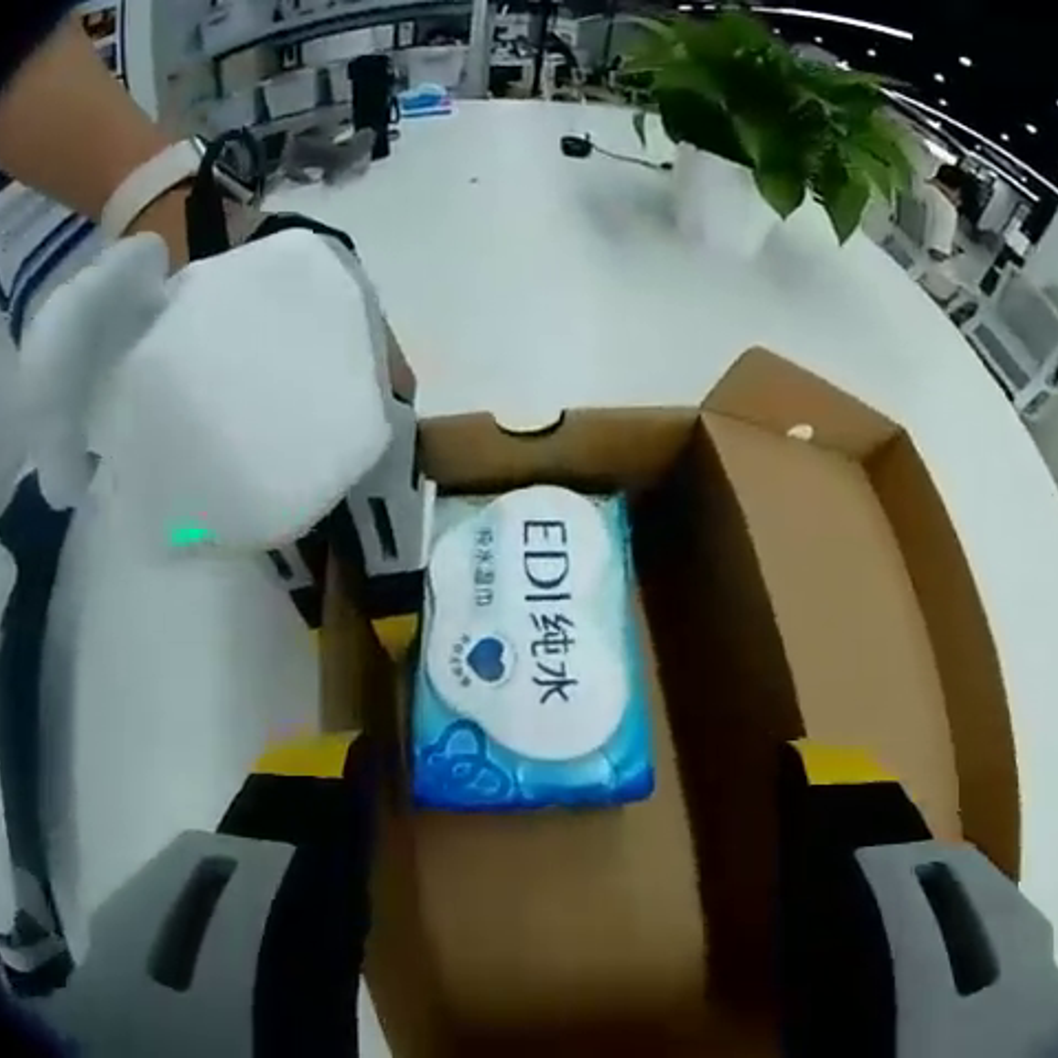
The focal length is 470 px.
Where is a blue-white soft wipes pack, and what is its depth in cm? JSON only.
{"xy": [532, 688], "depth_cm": 15.7}
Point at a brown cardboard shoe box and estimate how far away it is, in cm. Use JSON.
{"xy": [812, 605], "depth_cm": 16.0}
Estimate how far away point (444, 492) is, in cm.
20.8
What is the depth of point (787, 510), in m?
0.183
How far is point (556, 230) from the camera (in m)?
0.440
